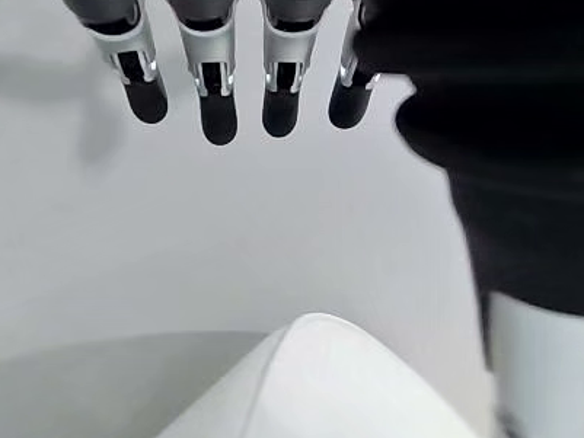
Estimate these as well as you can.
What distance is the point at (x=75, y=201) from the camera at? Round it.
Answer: The point at (x=75, y=201) is at a depth of 0.44 meters.
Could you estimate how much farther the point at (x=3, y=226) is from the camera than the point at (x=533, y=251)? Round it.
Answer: The depth gap between the point at (x=533, y=251) and the farther point at (x=3, y=226) is 0.36 meters.
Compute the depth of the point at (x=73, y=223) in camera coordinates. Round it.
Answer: From the viewpoint of this photo, the point at (x=73, y=223) is 0.44 meters away.
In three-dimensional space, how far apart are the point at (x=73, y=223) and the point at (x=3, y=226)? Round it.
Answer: The estimated distance from the point at (x=3, y=226) to the point at (x=73, y=223) is 0.07 meters.
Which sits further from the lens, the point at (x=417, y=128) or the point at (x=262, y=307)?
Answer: Ranking the point at (x=262, y=307) and the point at (x=417, y=128) by depth, the farther comes out as the point at (x=262, y=307).
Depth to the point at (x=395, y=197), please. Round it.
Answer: Along the camera's viewing axis, the point at (x=395, y=197) is 0.48 meters out.
